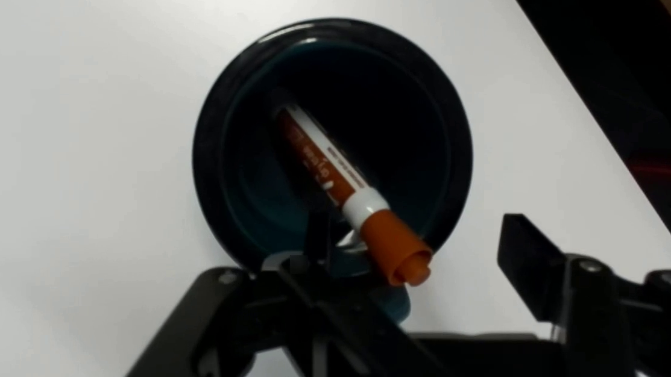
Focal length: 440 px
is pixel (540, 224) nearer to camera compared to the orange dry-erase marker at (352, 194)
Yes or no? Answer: no
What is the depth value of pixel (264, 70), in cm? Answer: about 15.1 cm
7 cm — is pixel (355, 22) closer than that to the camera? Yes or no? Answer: no
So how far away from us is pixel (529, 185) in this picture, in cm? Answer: about 27.5 cm
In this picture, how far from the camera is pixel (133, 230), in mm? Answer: about 232 mm
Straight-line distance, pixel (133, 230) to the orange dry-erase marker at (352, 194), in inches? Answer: about 5.2 in
